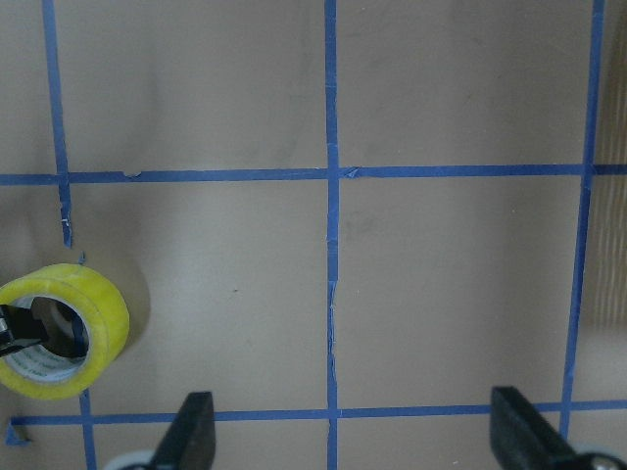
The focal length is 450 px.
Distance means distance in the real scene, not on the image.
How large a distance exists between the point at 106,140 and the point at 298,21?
0.20 metres

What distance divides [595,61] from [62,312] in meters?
0.54

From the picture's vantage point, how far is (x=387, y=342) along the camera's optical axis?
1.452 ft

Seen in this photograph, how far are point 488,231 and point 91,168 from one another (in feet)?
1.21

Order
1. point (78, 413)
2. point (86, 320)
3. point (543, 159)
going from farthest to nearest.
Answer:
1. point (78, 413)
2. point (543, 159)
3. point (86, 320)

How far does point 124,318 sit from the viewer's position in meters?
0.42

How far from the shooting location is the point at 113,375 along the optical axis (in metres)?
0.44

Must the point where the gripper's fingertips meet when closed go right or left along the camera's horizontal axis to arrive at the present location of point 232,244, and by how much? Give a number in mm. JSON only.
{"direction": "left", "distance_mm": 92}

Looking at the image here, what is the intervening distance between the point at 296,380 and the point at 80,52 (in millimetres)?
358

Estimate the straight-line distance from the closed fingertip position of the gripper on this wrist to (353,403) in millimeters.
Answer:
314

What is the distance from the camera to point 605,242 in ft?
1.42

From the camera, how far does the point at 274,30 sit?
0.39 m

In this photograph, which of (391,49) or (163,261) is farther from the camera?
(163,261)

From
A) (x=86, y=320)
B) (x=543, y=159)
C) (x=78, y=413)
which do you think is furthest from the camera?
(x=78, y=413)

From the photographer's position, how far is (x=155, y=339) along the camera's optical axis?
0.44 meters

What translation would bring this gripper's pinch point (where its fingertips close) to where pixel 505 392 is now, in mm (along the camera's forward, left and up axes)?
(-21, -46, 11)

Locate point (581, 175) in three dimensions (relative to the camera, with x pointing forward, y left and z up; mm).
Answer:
(421, -244, 52)

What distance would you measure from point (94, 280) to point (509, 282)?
38.8 centimetres

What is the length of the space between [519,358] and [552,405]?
2.51 inches

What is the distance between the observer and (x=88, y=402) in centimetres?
44.5

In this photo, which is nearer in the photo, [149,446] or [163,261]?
[163,261]

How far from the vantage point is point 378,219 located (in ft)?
1.39

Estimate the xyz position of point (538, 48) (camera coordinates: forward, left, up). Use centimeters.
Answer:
(40.1, -19.5, 16.3)

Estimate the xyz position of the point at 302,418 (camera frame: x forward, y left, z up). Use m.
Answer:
(0.453, 0.017, -0.187)

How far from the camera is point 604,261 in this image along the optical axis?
17.14 inches

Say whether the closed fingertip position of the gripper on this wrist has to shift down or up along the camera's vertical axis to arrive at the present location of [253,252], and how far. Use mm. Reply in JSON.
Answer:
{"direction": "up", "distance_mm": 41}

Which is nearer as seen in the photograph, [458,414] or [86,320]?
[86,320]
